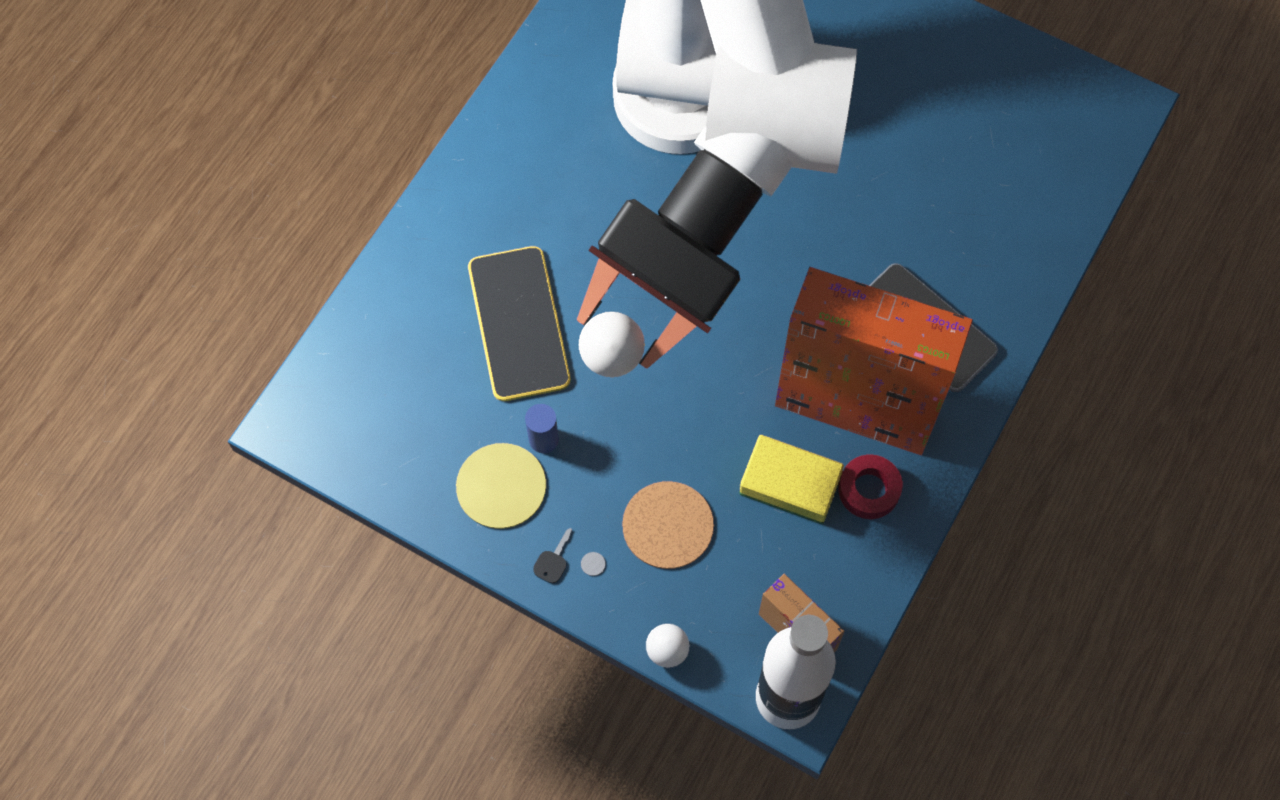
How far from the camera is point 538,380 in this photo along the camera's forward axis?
5.687 feet

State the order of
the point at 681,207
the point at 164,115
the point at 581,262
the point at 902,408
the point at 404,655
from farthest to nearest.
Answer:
the point at 164,115, the point at 404,655, the point at 581,262, the point at 902,408, the point at 681,207

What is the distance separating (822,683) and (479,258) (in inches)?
22.99

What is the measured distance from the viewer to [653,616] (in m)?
1.65

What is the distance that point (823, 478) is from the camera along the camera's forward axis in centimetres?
167.0

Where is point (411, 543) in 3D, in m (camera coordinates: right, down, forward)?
(-0.219, 0.137, 1.680)

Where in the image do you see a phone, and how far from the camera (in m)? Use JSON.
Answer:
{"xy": [519, 324], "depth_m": 1.757}

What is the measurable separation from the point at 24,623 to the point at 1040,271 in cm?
136.5

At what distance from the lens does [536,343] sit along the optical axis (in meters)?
1.75

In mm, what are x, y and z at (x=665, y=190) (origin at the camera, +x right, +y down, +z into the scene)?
(26, -218, 1823)

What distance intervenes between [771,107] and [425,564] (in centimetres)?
103.9

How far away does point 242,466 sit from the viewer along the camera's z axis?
235.3cm

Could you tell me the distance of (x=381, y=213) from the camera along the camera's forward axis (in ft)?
8.19

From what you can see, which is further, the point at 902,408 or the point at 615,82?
the point at 615,82

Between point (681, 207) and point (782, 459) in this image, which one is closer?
point (681, 207)

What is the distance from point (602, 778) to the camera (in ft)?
7.19

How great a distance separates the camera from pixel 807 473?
167.2 cm

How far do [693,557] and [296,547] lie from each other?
81.6 centimetres
